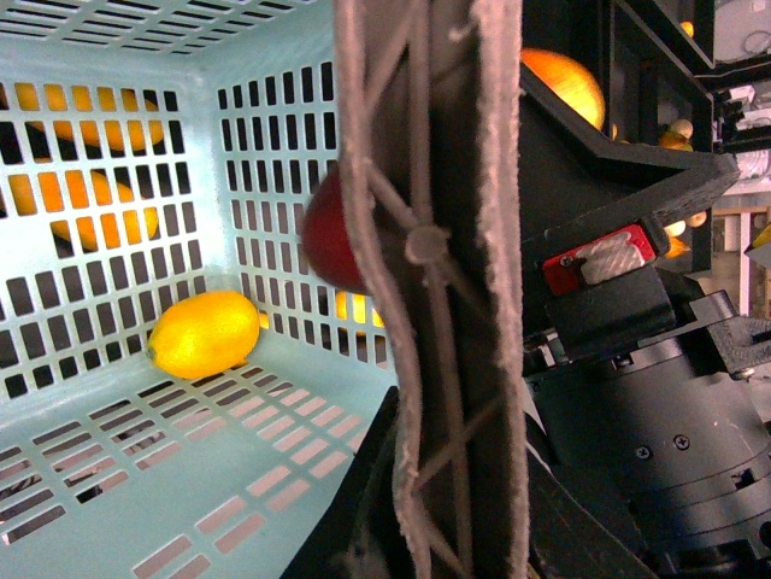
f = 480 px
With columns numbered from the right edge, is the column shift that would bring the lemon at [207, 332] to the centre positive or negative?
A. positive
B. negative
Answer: B
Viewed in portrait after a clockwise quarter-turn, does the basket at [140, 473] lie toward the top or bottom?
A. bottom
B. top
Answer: B
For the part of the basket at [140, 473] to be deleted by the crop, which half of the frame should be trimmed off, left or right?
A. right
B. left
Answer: B
